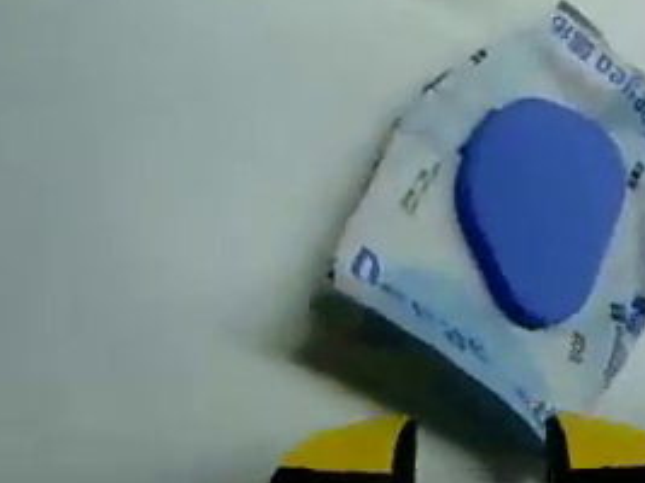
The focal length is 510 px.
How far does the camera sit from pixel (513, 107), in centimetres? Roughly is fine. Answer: The depth is 20cm.
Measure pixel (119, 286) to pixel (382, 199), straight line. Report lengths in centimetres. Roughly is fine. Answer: About 9cm.
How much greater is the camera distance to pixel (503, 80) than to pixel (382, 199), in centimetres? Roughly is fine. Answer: Pixel (503, 80) sits 4cm further back.
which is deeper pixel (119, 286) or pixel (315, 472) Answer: Farther: pixel (119, 286)
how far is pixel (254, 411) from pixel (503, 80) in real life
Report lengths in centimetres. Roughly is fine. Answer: About 16cm apart.
